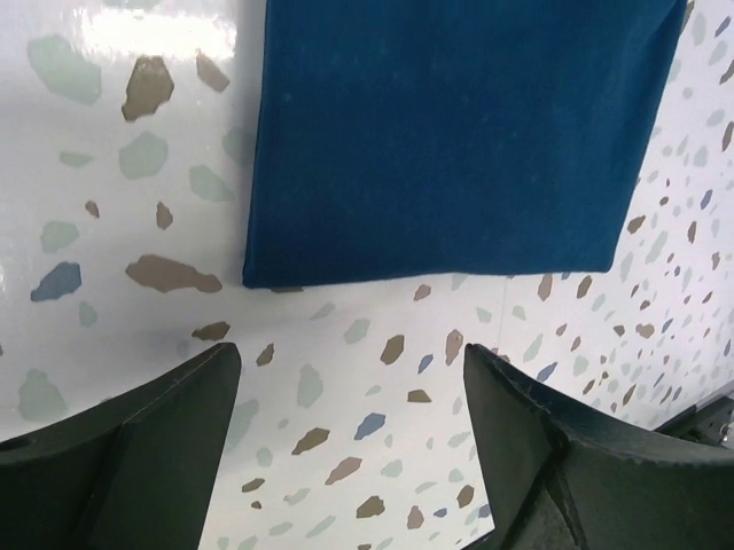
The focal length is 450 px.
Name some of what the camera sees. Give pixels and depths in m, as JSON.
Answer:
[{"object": "navy cloth", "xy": [460, 138], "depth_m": 0.183}]

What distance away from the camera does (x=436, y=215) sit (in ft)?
0.626

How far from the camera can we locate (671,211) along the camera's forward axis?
1.026 ft

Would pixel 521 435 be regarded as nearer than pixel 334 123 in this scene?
Yes

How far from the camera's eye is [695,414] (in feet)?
1.503

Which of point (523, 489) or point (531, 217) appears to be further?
point (531, 217)

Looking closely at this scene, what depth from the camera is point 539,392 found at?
0.323 feet

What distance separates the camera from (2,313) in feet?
0.433

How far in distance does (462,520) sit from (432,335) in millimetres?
154

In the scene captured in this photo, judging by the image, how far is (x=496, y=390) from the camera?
0.109 m

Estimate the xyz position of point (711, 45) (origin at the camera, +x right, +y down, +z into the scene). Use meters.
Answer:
(0.209, -0.144, 0.274)

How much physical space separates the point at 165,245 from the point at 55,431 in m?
0.082

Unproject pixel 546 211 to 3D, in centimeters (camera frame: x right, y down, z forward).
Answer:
(8.5, -3.3, 22.0)

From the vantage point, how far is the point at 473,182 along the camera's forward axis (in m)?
0.194

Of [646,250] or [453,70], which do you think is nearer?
[453,70]

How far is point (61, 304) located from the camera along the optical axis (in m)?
0.139

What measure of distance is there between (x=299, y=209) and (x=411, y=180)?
0.160ft

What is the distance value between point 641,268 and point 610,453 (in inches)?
11.86
